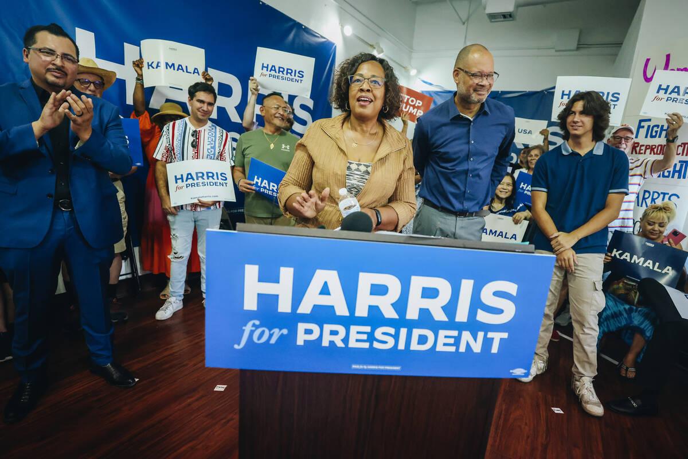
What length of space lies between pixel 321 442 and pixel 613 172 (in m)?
2.18

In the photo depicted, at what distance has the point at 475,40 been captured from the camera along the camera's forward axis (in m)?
6.62

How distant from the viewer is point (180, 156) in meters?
2.63

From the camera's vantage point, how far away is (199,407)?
178cm

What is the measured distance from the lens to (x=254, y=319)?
0.76 m

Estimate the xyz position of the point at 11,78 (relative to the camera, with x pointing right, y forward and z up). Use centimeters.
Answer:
(-223, 221, 101)

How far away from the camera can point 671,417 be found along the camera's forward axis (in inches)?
81.3

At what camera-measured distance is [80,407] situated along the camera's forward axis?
1724mm

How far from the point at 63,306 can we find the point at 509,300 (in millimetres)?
3194

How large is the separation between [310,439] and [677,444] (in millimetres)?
2267

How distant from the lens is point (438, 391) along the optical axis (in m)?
0.85

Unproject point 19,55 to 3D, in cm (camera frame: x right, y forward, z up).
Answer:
(-219, 223, 117)

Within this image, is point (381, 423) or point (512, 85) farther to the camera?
point (512, 85)

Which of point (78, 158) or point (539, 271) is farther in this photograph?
point (78, 158)

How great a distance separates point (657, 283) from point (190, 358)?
318cm

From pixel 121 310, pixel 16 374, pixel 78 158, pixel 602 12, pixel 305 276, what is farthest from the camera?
pixel 602 12

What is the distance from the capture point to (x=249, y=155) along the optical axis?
2904 millimetres

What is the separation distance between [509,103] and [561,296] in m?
4.74

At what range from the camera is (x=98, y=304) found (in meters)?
1.82

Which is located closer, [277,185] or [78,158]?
[78,158]

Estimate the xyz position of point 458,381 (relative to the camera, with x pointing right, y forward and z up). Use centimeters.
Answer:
(30, 85, -39)

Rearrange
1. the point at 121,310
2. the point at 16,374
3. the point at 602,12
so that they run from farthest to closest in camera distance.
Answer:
the point at 602,12 → the point at 121,310 → the point at 16,374

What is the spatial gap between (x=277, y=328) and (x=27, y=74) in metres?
2.83
